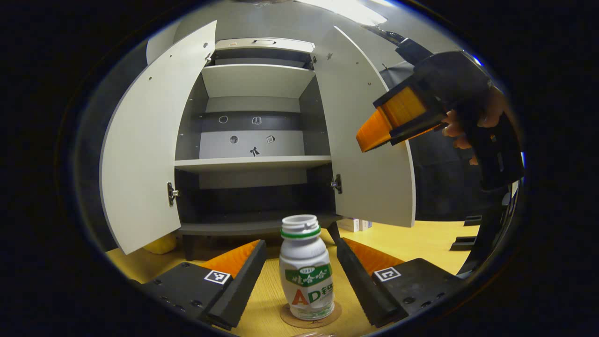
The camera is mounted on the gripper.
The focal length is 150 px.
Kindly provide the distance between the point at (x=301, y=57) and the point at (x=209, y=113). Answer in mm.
612 millimeters or so.
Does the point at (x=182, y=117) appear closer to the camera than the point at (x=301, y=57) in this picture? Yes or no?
yes
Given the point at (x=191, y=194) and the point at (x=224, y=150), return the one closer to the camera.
Closer: the point at (x=191, y=194)
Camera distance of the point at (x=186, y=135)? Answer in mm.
Looks like 419 millimeters.
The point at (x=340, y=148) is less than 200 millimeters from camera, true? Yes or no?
no
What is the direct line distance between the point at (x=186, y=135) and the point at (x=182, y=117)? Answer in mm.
Around 88 millimeters, point to point.
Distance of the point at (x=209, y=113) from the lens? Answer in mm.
That's 667 millimeters.
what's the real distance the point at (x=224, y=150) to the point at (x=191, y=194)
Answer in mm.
Just about 332 millimeters.
